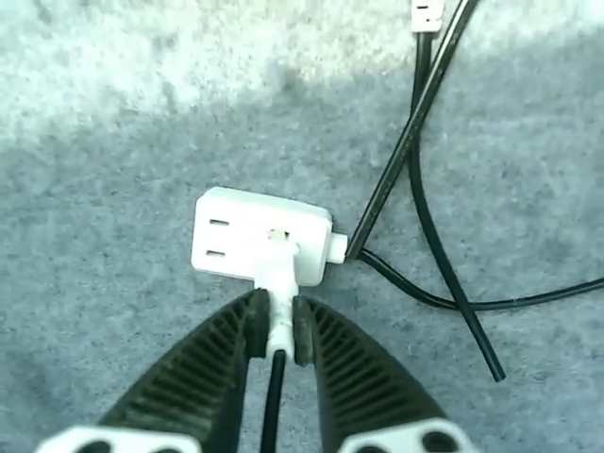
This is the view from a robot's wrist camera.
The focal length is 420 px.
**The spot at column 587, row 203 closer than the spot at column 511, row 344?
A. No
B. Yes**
B

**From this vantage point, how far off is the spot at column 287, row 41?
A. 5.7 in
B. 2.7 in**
A

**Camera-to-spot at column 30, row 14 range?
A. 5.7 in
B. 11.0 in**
A

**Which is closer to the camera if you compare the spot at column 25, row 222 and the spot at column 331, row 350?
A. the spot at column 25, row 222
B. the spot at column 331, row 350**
B

